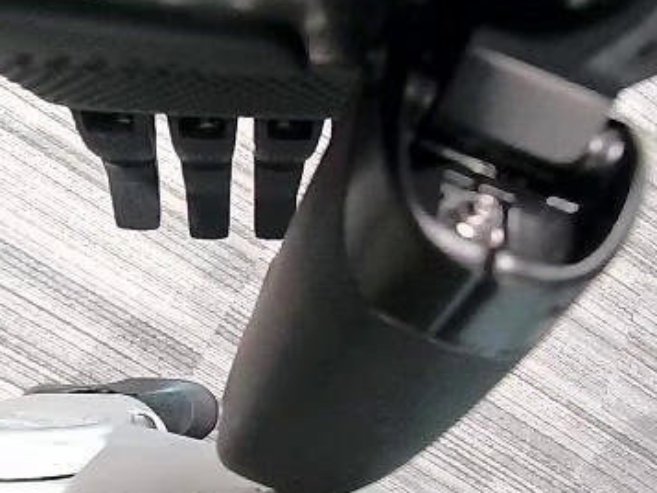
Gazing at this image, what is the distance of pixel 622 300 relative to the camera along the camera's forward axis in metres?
0.703

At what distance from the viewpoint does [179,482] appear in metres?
0.150

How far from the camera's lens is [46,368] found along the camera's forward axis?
509 millimetres

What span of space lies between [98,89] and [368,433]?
0.058 m

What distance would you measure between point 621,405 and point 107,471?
66.4cm

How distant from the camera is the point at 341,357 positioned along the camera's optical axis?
7.0 centimetres

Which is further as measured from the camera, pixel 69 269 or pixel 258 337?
pixel 69 269

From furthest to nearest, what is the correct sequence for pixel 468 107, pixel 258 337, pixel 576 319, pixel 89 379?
pixel 576 319 > pixel 89 379 > pixel 258 337 > pixel 468 107

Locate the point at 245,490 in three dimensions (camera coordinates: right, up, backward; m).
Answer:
(-0.020, -0.059, -0.128)

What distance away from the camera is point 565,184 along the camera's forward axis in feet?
0.204

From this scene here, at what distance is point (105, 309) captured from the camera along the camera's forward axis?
1.756ft

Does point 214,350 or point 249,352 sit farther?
point 214,350

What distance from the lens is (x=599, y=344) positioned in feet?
2.243

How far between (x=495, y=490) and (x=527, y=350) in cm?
62.3

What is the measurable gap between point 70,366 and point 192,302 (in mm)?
137

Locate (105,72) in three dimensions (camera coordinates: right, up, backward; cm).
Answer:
(-2.5, 1.9, -6.1)

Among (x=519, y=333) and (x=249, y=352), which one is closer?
(x=519, y=333)

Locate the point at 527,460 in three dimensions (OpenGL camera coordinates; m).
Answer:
(0.219, -0.239, -0.631)

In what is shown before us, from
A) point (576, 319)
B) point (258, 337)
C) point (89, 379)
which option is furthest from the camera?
point (576, 319)

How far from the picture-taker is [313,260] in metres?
0.068

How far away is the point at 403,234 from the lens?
0.057m

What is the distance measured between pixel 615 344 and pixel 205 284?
482mm

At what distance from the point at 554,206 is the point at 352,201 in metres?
0.021
